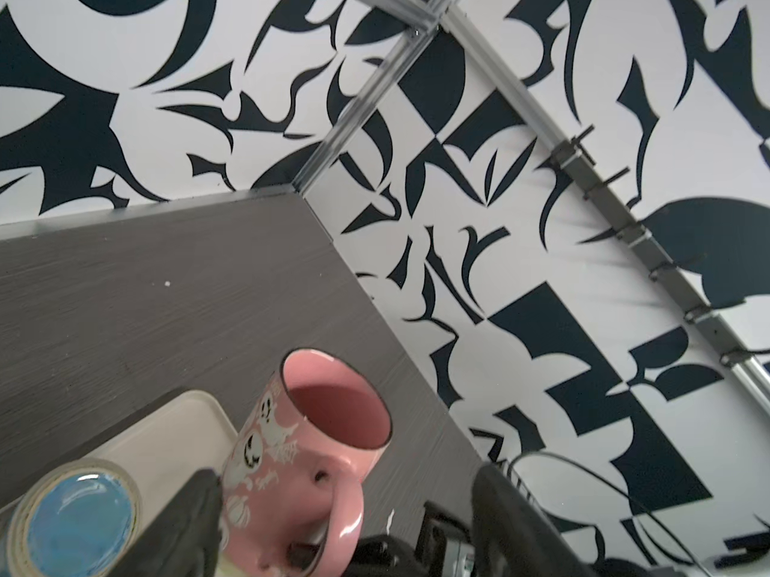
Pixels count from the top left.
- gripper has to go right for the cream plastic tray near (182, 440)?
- No
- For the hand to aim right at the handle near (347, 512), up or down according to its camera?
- Down
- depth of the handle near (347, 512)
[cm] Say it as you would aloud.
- Twenty centimetres
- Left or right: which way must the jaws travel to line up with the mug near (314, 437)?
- Left
